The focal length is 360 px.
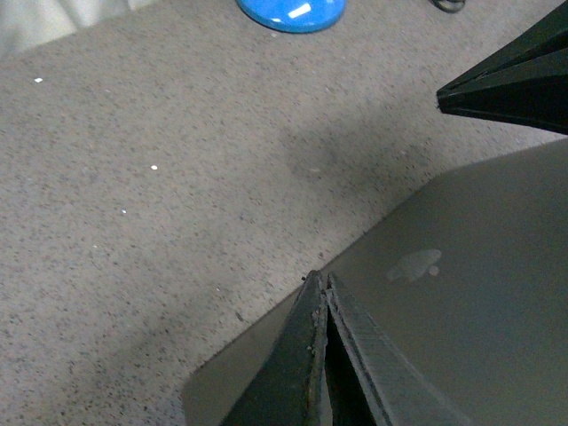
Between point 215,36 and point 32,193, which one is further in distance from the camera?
point 215,36

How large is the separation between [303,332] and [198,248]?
0.235 meters

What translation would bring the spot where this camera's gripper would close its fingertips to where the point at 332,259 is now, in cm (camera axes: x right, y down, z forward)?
(3.2, 1.7, 20.5)

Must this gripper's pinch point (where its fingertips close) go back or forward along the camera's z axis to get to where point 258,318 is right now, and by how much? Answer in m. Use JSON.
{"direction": "forward", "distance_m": 0.178}

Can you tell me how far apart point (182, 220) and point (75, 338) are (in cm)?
11.8

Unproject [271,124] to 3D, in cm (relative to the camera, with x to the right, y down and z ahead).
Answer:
(-1.3, -9.5, 35.9)

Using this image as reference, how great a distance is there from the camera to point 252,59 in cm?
39.4

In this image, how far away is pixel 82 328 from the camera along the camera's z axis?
0.850ft

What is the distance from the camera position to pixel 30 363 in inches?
9.69

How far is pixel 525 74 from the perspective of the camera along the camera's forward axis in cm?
13.4

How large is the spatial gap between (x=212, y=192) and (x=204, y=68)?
0.498 ft

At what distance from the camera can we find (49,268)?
10.80 inches

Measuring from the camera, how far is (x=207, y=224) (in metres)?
0.306

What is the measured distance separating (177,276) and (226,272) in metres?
0.040

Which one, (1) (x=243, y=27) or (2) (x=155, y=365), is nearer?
(2) (x=155, y=365)

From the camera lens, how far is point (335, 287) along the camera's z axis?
3.51 inches

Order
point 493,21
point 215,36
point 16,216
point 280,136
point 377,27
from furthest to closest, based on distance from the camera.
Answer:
point 493,21 → point 377,27 → point 215,36 → point 280,136 → point 16,216

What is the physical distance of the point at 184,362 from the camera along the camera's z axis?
0.851 feet

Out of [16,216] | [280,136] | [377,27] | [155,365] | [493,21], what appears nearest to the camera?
[155,365]

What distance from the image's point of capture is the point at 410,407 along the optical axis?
0.057 meters

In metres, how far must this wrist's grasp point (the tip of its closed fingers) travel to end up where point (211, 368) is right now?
0.189

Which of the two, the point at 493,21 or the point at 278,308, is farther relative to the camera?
the point at 493,21

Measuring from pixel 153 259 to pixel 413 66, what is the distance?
362 mm

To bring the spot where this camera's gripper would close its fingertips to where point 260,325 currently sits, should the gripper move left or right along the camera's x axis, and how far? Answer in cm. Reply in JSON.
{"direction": "left", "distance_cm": 2.8}

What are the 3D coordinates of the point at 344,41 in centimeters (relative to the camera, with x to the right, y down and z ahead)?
(7.3, -21.2, 42.3)

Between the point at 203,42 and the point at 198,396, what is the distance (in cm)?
35.8

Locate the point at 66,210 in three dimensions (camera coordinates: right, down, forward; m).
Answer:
(-0.183, -0.006, 0.296)
